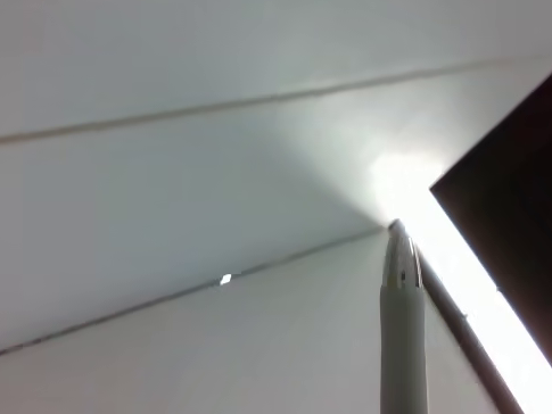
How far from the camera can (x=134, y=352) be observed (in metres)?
0.814

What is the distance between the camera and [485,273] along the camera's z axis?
10.226ft

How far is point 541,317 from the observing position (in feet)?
10.242

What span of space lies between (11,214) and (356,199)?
514 mm

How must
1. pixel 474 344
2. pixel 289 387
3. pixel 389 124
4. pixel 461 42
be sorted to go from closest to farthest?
pixel 461 42
pixel 389 124
pixel 289 387
pixel 474 344

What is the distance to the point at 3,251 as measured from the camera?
55.6 centimetres

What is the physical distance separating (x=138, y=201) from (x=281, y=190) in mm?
200

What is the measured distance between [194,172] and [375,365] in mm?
474

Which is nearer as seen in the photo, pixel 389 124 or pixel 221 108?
pixel 221 108

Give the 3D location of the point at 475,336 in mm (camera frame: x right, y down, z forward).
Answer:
(792, 515, 2861)

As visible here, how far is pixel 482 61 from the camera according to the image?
72.7 centimetres

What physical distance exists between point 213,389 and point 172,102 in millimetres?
448

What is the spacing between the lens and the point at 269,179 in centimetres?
70.6

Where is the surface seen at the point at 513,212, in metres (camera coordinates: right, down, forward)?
(1.035, 0.021, 3.123)

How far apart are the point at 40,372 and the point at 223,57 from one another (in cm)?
45.3

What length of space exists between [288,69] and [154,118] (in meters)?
0.114

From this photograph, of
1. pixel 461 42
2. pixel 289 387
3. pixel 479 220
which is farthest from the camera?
pixel 479 220

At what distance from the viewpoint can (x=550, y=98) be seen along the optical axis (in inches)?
112.85

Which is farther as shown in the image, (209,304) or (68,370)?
(209,304)

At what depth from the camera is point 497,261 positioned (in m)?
3.252

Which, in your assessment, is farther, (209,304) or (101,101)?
(209,304)

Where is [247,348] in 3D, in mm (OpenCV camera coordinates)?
(-36, 180, 886)

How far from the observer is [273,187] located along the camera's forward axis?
0.733 m
